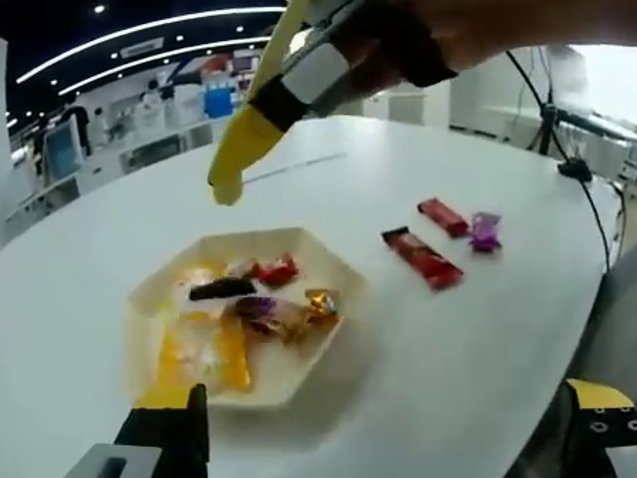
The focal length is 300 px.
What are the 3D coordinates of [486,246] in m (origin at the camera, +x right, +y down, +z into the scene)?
(0.183, 0.007, 0.292)

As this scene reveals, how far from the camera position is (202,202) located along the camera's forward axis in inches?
20.38

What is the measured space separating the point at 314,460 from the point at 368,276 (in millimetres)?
179

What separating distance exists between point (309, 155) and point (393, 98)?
10.753 feet

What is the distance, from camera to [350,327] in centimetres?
22.9

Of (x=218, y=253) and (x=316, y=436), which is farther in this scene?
(x=218, y=253)

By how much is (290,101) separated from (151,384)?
19.9 cm

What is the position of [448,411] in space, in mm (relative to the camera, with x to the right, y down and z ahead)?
(76, 108, 151)

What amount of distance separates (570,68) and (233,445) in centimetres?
123.1

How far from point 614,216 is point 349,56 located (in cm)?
53.2

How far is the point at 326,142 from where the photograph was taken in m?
0.819

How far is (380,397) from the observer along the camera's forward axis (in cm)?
17.1

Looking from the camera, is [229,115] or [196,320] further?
[229,115]

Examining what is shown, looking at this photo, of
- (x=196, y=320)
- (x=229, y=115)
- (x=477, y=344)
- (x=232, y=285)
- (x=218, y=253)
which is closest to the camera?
(x=477, y=344)

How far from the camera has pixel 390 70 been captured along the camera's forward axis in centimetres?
18.0

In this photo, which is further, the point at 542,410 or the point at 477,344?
the point at 477,344

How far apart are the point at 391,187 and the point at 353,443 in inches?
16.02

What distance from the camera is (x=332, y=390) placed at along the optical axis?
18.1 centimetres

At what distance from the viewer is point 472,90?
3989 millimetres

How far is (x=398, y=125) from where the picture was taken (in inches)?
39.99

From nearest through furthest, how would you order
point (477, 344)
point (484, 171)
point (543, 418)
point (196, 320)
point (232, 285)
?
1. point (543, 418)
2. point (477, 344)
3. point (196, 320)
4. point (232, 285)
5. point (484, 171)

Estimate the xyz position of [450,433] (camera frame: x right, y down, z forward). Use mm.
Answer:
(72, 115, 138)

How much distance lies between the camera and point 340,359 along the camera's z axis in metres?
0.204
